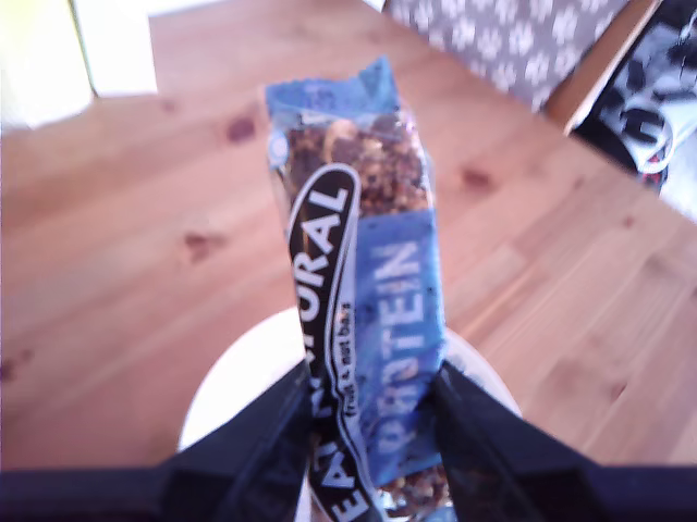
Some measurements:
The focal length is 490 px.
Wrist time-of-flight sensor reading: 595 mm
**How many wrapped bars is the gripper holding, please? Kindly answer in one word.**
One

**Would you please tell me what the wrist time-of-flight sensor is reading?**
The wrist time-of-flight sensor is reading 595 mm.

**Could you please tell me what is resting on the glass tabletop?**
The tabletop is wooden, not glass.

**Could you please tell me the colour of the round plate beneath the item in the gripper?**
White

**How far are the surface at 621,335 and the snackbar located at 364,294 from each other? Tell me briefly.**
Roughly 344 millimeters in a straight line.

